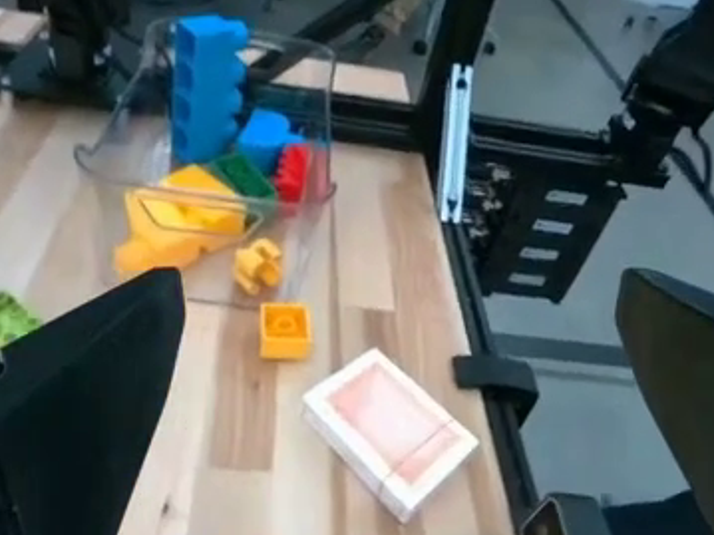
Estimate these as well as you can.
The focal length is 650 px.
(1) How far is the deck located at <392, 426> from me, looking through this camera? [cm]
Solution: 39.4 cm
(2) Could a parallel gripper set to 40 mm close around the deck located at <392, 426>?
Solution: No
